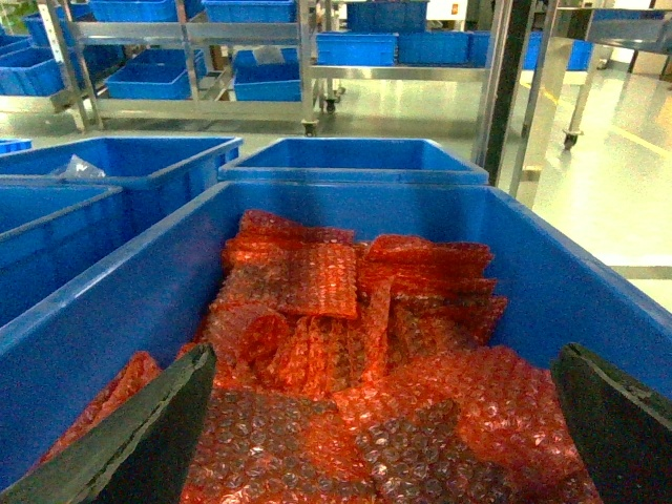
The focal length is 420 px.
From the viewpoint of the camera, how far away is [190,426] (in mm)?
87

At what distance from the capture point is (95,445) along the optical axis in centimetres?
6.6

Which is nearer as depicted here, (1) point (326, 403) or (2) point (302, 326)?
(1) point (326, 403)

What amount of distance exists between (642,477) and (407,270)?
14.92 inches

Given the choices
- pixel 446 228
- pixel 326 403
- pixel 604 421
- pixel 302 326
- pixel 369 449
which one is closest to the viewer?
pixel 604 421

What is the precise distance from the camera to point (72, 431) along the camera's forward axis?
0.753 feet

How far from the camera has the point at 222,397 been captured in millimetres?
259

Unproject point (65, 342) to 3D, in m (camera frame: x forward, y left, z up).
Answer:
(0.231, 0.153, -0.045)

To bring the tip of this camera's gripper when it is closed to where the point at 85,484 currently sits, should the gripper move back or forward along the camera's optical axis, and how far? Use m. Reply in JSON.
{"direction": "back", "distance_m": 0.042}

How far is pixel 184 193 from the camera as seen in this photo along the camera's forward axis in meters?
0.661

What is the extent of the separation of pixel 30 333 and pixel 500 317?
389mm

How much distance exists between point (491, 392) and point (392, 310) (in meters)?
0.169

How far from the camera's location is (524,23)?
2.203 feet

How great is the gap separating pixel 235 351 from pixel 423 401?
0.144 meters

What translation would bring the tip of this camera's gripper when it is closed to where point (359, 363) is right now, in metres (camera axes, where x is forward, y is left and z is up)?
(0.228, -0.004, -0.057)

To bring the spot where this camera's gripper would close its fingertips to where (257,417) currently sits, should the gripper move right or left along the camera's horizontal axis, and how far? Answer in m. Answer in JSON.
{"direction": "left", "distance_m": 0.060}

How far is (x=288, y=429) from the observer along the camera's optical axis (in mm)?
248

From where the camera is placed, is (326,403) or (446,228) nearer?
(326,403)

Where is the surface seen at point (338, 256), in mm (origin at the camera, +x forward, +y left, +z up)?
(457, 5, 5)

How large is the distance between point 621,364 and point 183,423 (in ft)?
0.832

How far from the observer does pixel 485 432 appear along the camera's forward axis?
0.245 metres

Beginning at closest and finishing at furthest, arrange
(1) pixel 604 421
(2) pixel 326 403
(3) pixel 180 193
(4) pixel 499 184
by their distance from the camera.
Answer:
(1) pixel 604 421 < (2) pixel 326 403 < (3) pixel 180 193 < (4) pixel 499 184

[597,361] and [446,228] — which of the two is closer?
[597,361]

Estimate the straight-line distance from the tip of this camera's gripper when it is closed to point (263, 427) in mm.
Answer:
171

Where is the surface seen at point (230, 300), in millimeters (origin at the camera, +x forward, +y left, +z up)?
(407, 108, -38)

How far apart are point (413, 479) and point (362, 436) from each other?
0.121 feet

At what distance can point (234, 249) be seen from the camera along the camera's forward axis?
1.588ft
